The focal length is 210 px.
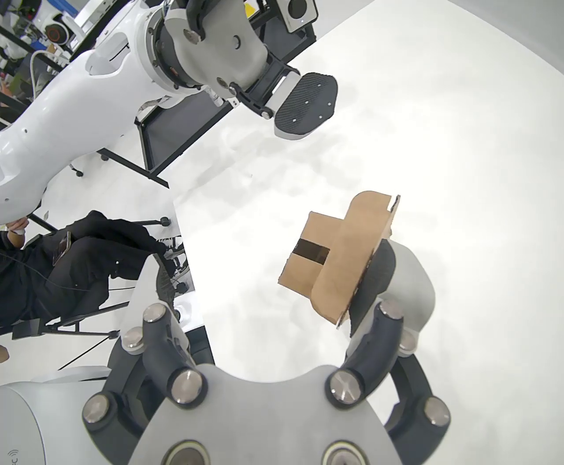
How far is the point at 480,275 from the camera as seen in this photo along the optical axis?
8.51 inches

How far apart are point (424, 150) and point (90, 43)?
111.4cm

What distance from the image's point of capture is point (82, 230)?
75.5 cm

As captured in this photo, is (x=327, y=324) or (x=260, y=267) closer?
(x=327, y=324)

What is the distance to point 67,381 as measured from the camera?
34.9 cm

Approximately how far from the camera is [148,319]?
7.8 centimetres

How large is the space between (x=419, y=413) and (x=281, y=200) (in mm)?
305

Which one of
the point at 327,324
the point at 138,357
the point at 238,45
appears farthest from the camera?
the point at 327,324

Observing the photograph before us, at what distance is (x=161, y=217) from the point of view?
1243mm

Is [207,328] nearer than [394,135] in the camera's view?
No

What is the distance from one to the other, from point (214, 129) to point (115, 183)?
157.2 centimetres

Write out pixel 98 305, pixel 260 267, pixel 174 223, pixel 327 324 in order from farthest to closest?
pixel 174 223, pixel 98 305, pixel 260 267, pixel 327 324

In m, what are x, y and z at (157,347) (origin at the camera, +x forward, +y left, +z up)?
(0.068, 0.038, -0.038)

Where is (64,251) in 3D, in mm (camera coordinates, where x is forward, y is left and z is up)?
(722, 747, -74)

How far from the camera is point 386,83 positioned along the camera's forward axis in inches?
12.43

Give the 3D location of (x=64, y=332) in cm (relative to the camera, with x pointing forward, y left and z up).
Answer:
(79.7, 83.7, -40.5)

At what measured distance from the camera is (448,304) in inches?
8.77

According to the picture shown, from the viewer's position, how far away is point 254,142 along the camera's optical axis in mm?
398

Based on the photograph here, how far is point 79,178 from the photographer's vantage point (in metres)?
1.811

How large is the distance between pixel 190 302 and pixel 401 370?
0.698m

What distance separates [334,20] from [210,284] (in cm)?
176.6

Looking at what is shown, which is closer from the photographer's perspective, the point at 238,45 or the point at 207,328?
the point at 238,45

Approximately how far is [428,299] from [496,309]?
0.737 feet
